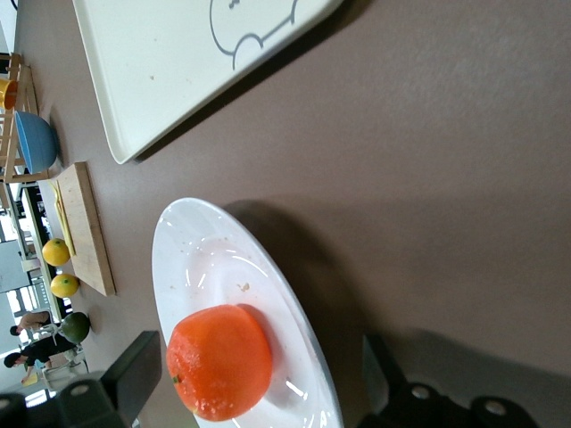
<question>How do the spot at (128,390) and the spot at (199,241) compare, which is closer to the camera?</question>
<answer>The spot at (128,390)</answer>
<question>How do the spot at (197,45) and the spot at (413,308) compare, which is closer to the camera?</question>
<answer>The spot at (413,308)</answer>
<question>How do the spot at (456,226) and the spot at (418,345) compare, which is closer to the camera?</question>
<answer>The spot at (456,226)</answer>
<question>Estimate how far from the lens the spot at (379,23) is.</question>
<answer>0.137 m</answer>
<question>Now find how far the spot at (379,23) is from the spot at (128,390).</question>
<answer>0.167 m</answer>
